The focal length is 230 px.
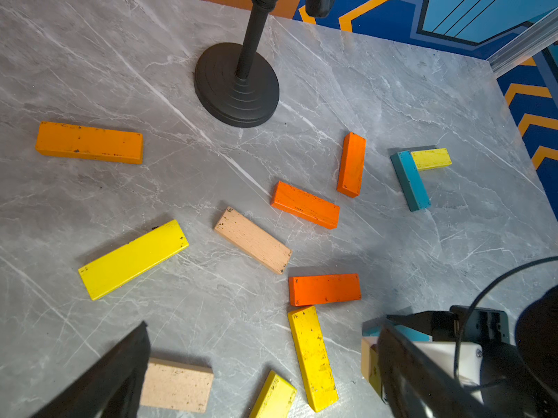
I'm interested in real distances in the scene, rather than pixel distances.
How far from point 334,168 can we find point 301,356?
229 mm

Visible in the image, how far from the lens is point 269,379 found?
0.783 feet

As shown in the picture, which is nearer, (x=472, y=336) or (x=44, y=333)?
(x=44, y=333)

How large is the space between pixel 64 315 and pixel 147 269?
0.239 feet

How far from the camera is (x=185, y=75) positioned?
0.291 meters

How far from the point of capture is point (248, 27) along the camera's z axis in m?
0.236

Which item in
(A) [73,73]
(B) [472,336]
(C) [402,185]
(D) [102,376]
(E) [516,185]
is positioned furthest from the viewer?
(E) [516,185]

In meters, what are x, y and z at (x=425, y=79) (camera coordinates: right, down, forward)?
(0.295, -0.246, 0.488)

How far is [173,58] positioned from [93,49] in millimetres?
86

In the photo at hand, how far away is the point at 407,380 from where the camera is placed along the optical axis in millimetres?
83

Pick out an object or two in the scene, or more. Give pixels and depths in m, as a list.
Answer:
- mic stand [238, 86]: 0.292 m

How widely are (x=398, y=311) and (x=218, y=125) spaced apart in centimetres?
33.0

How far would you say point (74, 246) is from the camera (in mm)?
207

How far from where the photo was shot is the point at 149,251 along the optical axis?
0.217 m

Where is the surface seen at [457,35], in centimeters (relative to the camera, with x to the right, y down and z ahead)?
(39.5, -36.3, 53.8)

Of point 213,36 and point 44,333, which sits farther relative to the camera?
point 213,36

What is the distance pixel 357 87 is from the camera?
1.331 feet

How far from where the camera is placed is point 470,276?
1.292 ft
